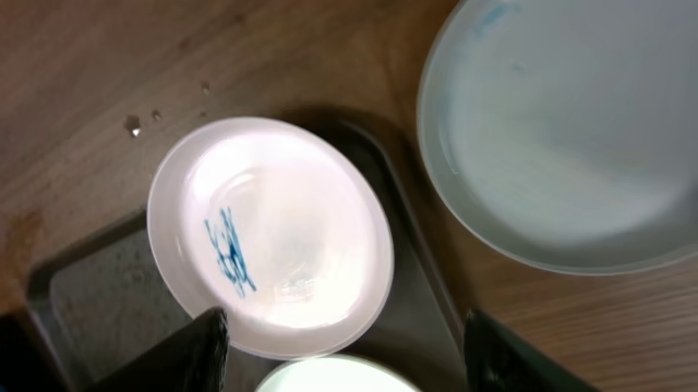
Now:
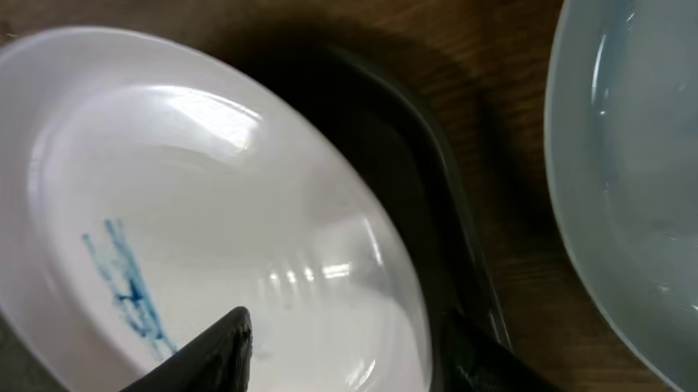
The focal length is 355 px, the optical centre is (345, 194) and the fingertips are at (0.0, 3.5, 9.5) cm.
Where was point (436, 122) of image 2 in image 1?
[383, 146]
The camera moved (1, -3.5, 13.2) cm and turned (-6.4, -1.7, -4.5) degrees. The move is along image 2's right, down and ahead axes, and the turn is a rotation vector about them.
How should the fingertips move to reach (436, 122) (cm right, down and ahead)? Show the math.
Match in image 1: (383, 146)
Lens distortion: small, but the parallax is too slight for a reliable depth
Estimated depth ≈ 10.8 cm
Right of the camera = (x − centre x) × depth ÷ focal length = (436 − 345) × 10.8 ÷ 355 = 2.8 cm
Down from the camera = (y − centre y) × depth ÷ focal length = (122 − 194) × 10.8 ÷ 355 = -2.2 cm
Offset = (right, down, depth) − fingertips = (2.8, -2.2, 10.8) − (0.0, 3.5, 9.5) = (2.8, -5.7, 1.3) cm
Would closing now pinch that exact spot? no
